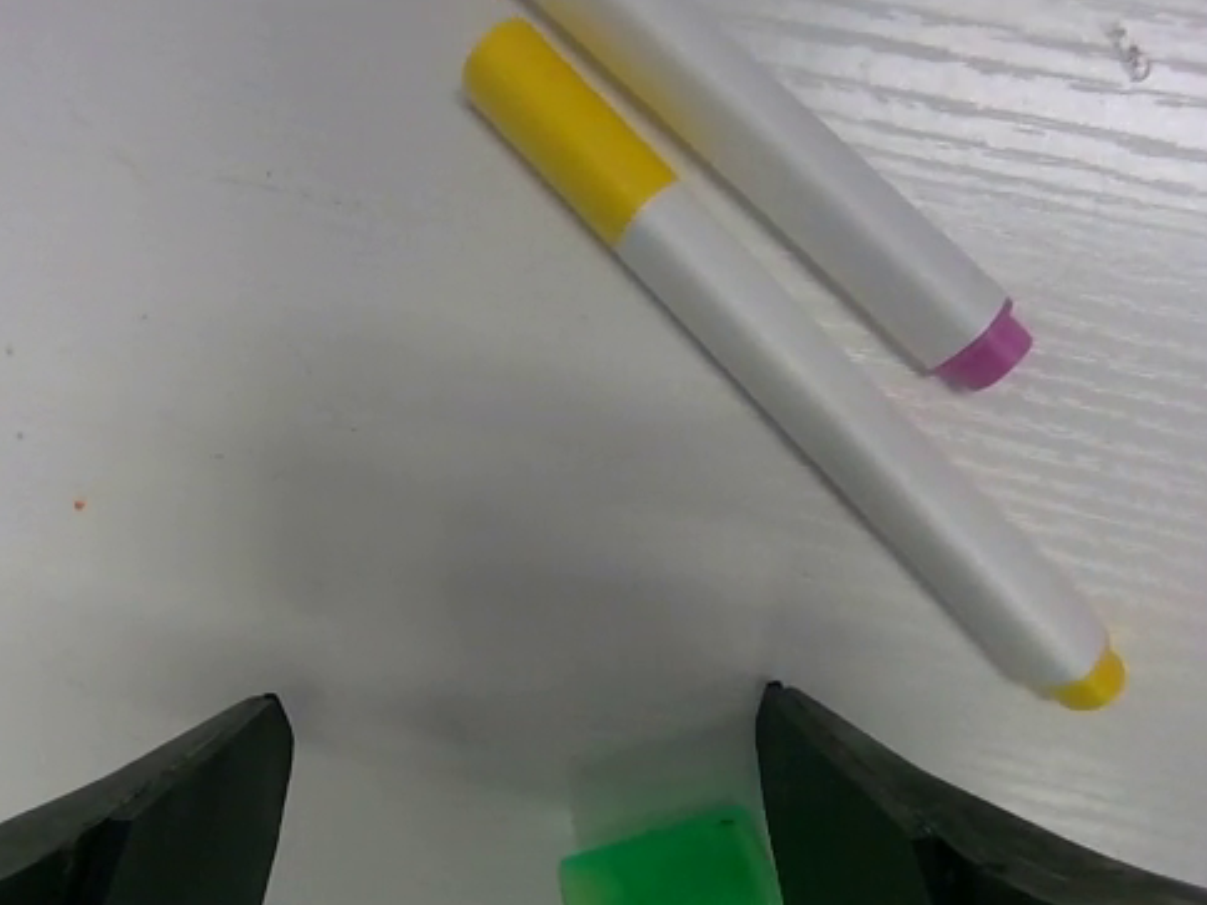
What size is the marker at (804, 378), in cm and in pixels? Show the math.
Real span ≈ 12.2 cm
Edges: (485, 37), (1106, 702)
Apparent span = sqrt((1106 - 485)^2 + (702 - 37)^2) = 910 px
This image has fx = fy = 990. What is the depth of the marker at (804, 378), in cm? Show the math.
Depth = focal length * real span / apparent span = 990 * 12.2 / 910 = 13.3 cm
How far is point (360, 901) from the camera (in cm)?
17.5
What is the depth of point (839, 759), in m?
0.11
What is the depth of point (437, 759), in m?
0.17
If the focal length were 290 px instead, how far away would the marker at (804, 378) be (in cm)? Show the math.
Depth = focal length * real span / apparent span = 290 * 12.2 / 910 = 3.9 cm
